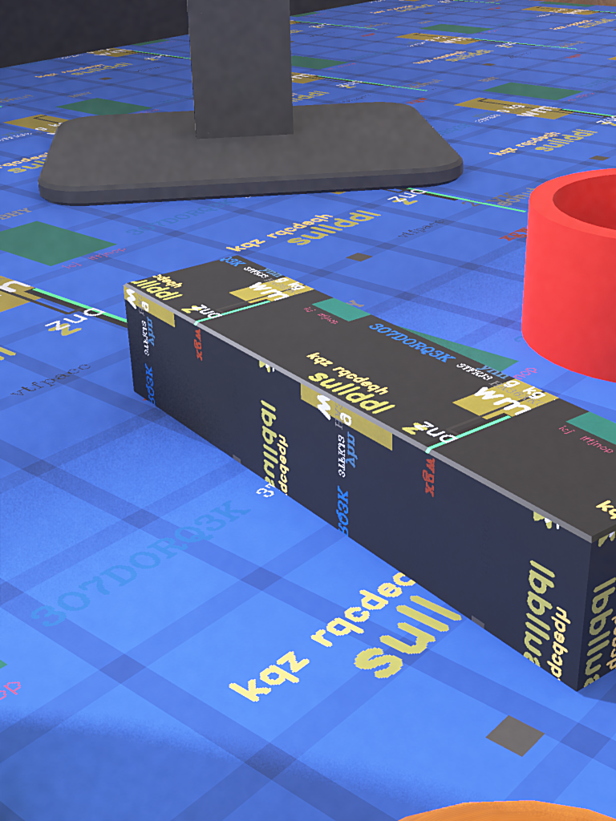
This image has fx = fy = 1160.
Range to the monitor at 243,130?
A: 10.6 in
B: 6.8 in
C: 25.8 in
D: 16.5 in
C
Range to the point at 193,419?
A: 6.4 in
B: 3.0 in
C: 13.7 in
C
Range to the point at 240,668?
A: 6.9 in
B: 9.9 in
B
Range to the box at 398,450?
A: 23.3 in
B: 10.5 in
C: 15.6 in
B
